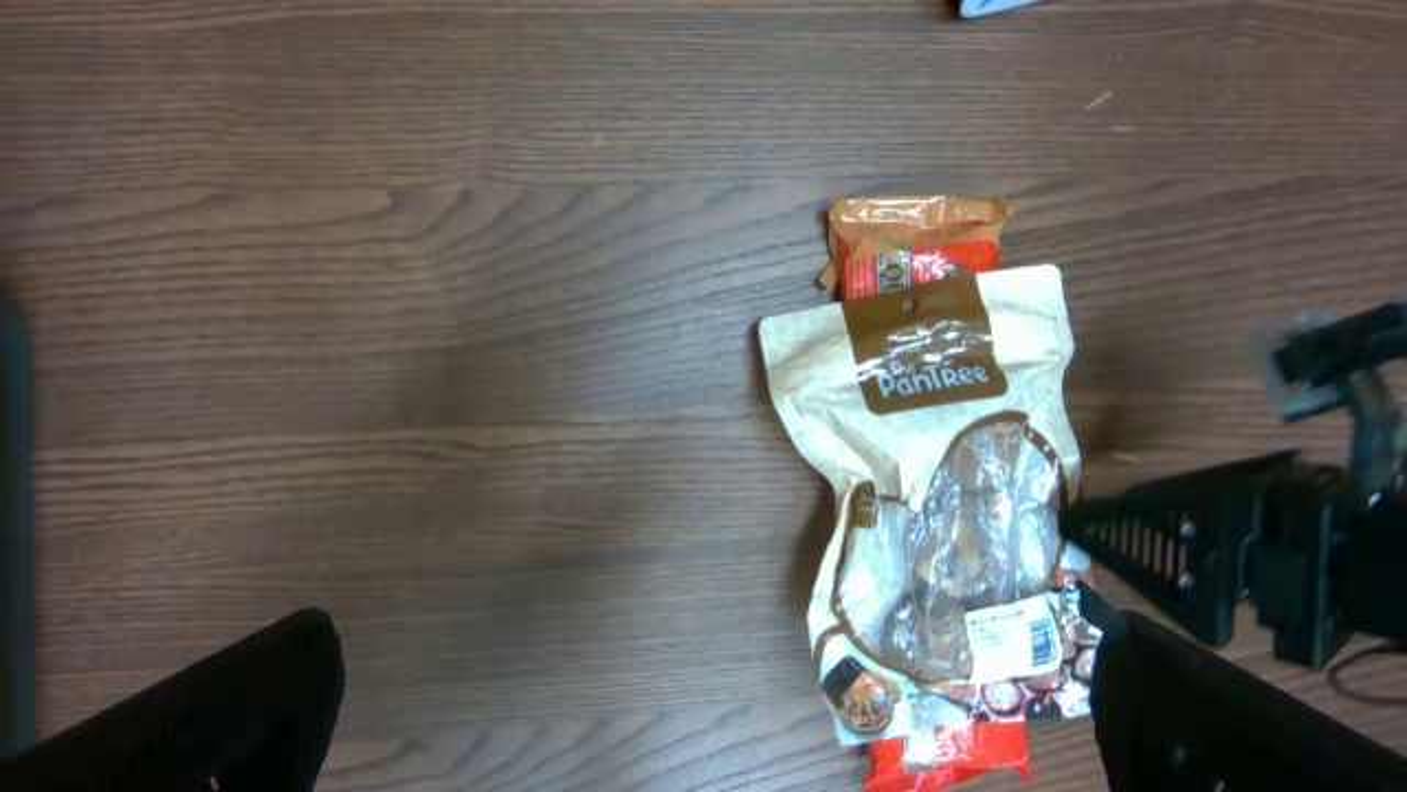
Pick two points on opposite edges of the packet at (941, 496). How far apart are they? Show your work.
Actual span ≈ 22.9 cm
Endpoints: (907, 290), (980, 720)
Apparent span = √((980 − 907)² + (720 − 290)²) = 436 px
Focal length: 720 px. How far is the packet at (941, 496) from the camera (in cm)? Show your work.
Depth = focal length × actual span / apparent span = 720 × 22.9 / 436 = 37.8 cm
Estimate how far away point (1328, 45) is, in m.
0.425
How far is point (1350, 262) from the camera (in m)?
0.432
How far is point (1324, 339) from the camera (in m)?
0.272
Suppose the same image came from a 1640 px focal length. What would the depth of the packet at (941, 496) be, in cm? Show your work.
Depth = focal length × actual span / apparent span = 1640 × 22.9 / 436 = 86.1 cm
